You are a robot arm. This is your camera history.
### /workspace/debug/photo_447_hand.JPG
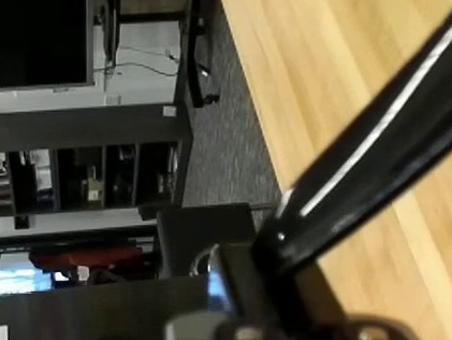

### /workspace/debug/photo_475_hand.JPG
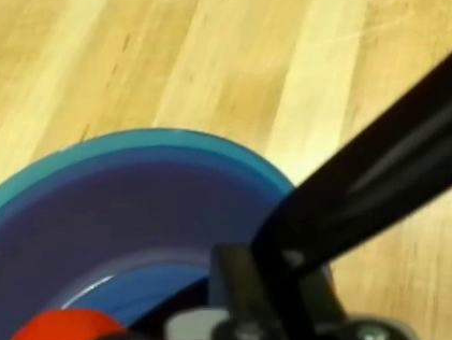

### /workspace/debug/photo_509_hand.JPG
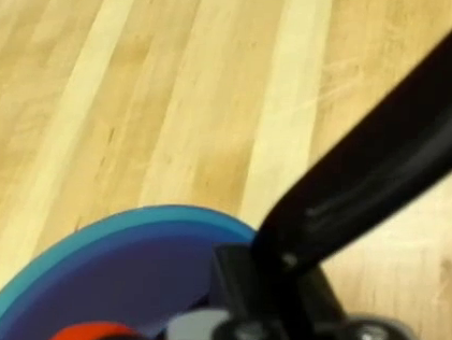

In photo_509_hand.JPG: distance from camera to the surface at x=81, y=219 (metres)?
0.37
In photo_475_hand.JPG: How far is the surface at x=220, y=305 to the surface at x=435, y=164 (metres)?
0.05
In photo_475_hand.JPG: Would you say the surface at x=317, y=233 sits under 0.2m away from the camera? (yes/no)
yes
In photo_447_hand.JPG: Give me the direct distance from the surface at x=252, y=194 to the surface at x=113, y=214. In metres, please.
1.79
